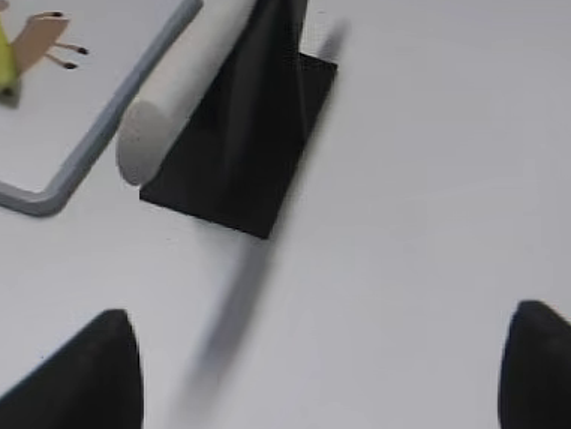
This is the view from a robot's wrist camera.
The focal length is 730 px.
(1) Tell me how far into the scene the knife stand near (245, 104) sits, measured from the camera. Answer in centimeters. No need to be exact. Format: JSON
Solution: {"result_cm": 37}
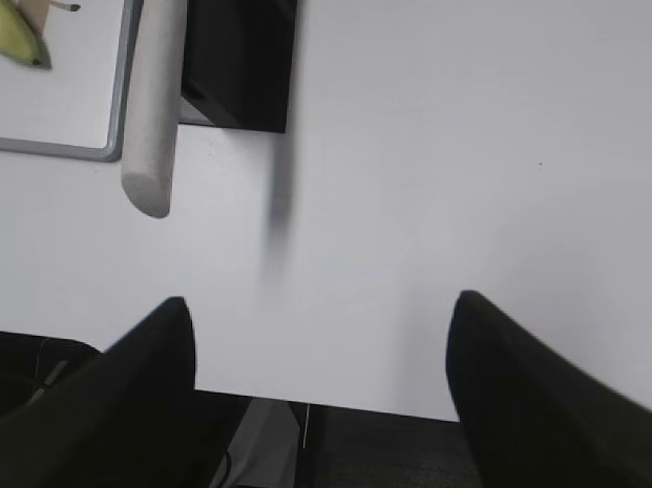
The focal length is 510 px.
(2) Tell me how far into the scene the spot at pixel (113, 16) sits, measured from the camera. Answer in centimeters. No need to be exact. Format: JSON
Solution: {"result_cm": 36}
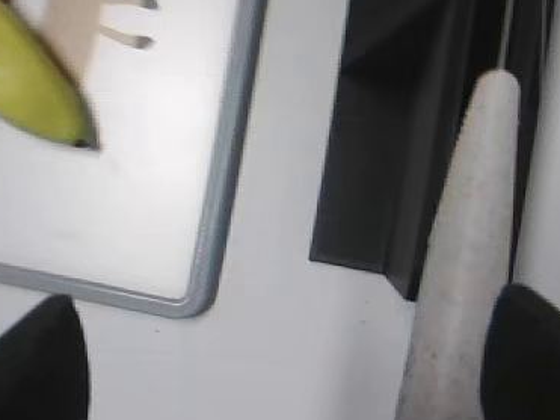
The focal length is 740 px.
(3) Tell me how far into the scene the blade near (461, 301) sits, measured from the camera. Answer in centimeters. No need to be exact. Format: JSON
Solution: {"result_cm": 15}
